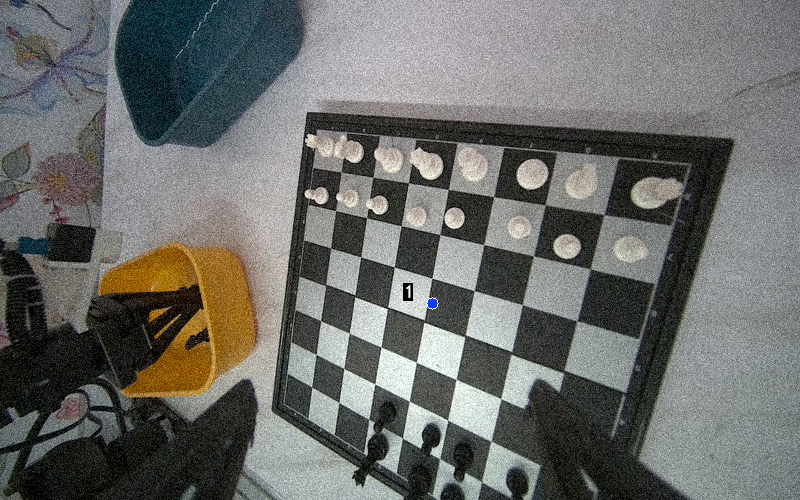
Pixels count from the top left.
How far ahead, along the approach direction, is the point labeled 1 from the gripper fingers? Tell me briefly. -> That'd be 128 millimetres.
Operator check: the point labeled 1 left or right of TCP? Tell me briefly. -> The point labeled 1? right.
